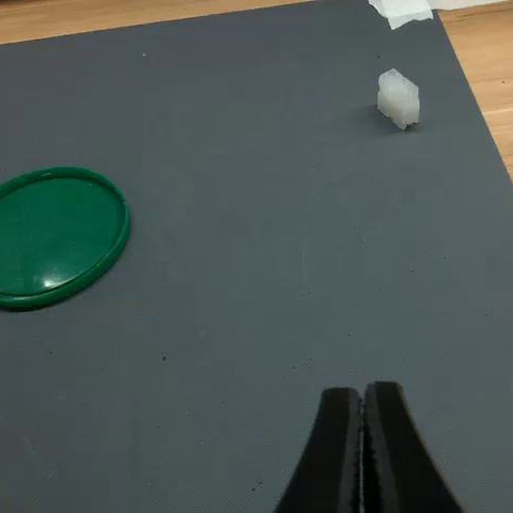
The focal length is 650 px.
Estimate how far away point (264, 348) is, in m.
0.295
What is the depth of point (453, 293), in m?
0.308
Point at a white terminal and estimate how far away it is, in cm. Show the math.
Location: (399, 95)
Endpoints: (378, 81), (418, 116)
Apparent size = √((418 − 378)² + (116 − 81)²) = 53 px
True size ≈ 3.1 cm
Distance from the camera = focal length × true size ÷ apparent size = 650 × 3.1 ÷ 53 = 38.0 cm
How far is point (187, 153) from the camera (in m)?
0.372
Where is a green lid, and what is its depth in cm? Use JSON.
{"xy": [59, 219], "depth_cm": 34.1}
